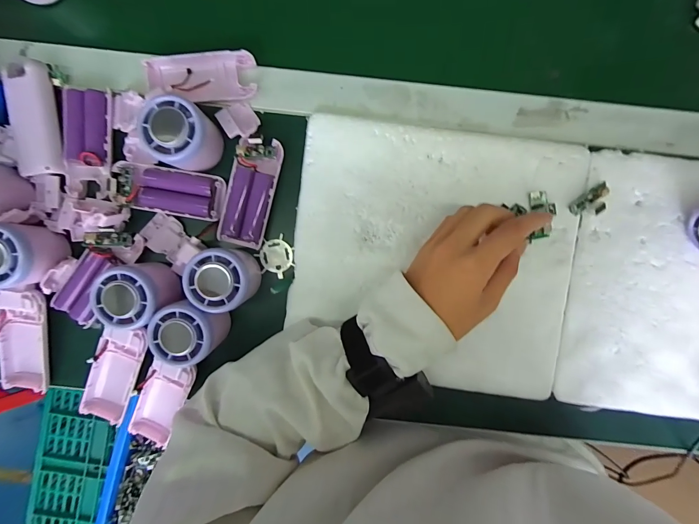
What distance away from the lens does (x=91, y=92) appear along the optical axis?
32.2 centimetres

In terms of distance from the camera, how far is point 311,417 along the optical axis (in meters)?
0.28

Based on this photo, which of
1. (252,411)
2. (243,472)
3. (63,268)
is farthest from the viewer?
(63,268)

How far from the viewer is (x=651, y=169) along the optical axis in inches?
13.11

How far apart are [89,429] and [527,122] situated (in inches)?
36.22

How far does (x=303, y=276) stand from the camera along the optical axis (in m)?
0.34

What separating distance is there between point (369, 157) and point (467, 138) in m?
0.10

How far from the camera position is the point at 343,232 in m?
0.34

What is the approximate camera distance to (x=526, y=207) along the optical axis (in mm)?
330

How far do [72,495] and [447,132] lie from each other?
96.2 cm

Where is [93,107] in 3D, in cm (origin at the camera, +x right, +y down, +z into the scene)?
(-23.8, -14.3, 32.2)

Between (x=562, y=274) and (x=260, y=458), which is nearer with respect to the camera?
(x=260, y=458)

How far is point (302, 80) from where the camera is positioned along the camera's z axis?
13.38 inches

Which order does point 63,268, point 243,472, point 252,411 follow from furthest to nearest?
point 63,268
point 252,411
point 243,472

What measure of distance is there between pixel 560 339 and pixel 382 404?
19.0cm

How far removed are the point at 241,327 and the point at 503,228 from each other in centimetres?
25.8

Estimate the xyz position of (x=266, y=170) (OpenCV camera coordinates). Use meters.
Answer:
(-0.080, -0.088, 0.333)

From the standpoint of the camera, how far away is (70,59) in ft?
1.10

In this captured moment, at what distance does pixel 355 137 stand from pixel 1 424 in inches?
57.14

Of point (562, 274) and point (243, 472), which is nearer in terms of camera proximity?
point (243, 472)

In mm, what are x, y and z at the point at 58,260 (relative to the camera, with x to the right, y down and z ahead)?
(-269, -1, 320)

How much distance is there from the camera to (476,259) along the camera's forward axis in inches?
10.23
